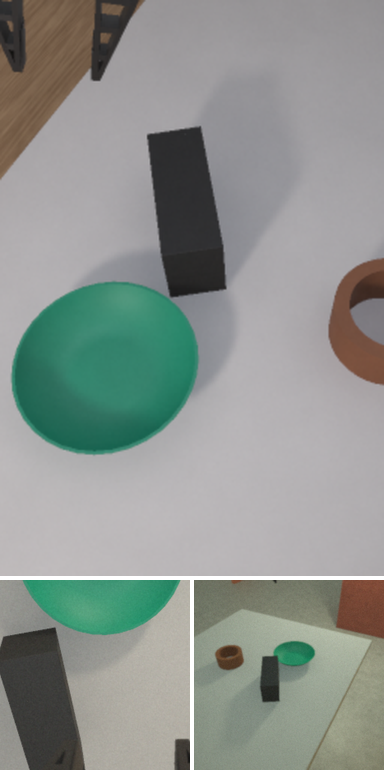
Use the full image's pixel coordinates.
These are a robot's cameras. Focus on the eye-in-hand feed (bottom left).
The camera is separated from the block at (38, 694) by 0.39 meters.
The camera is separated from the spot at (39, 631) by 0.43 meters.
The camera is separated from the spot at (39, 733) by 0.41 meters.
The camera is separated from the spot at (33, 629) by 0.44 meters.
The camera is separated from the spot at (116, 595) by 0.43 meters.
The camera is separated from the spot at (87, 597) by 0.42 meters.
